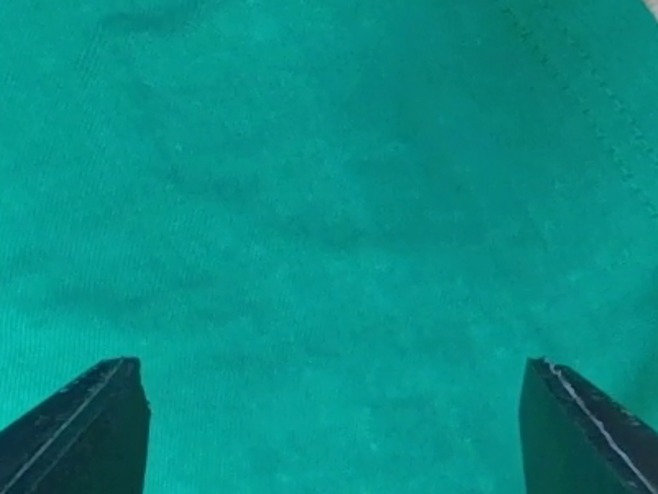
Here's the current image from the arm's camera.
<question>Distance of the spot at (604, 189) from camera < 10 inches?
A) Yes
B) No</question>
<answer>A</answer>
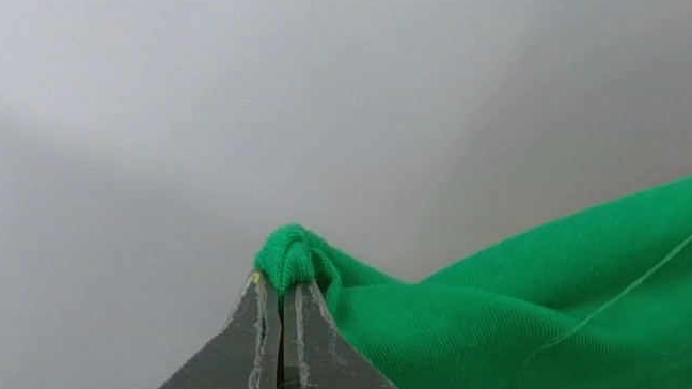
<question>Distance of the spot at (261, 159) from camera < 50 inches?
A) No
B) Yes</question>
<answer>B</answer>
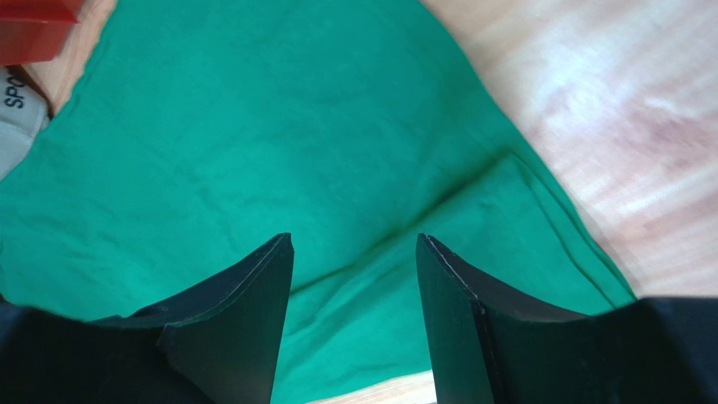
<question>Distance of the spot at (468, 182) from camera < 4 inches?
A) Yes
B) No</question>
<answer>B</answer>
